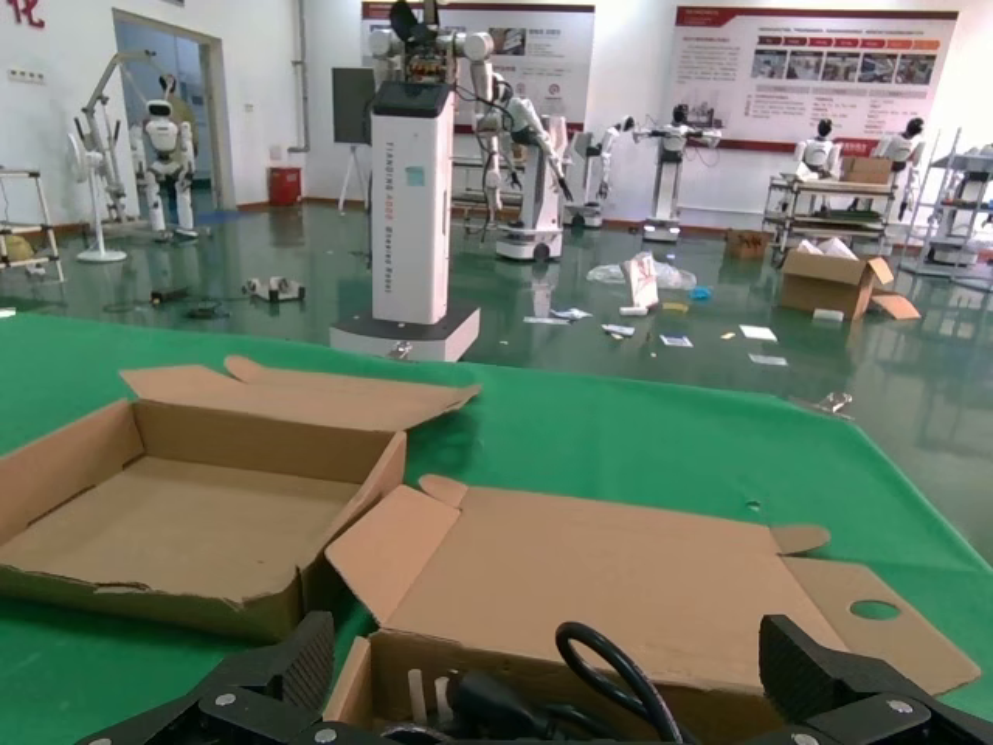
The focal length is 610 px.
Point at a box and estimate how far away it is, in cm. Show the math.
Location: (467, 575)
Edges: (361, 599), (931, 627)
Apparent size = √((931 - 361)² + (627 - 599)²) = 571 px
Real size ≈ 30.6 cm
Depth = focal length × real size / apparent size = 610 × 30.6 / 571 = 32.7 cm
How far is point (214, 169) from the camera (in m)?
6.634
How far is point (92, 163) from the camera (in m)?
5.033
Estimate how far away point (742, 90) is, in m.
6.315
